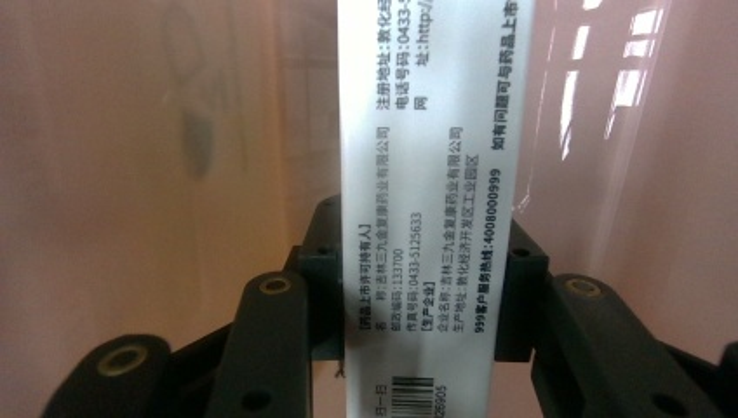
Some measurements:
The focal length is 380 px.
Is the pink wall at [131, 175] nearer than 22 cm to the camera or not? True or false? true
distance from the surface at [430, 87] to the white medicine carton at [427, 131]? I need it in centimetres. Roughly 0.7 cm in a straight line.
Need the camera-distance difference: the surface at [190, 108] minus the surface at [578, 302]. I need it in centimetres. About 9.2 cm further away.
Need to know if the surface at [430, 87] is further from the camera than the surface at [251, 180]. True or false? false
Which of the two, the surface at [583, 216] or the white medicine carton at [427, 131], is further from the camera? The surface at [583, 216], by depth.
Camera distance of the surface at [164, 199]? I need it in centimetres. Looks like 17.6 cm.
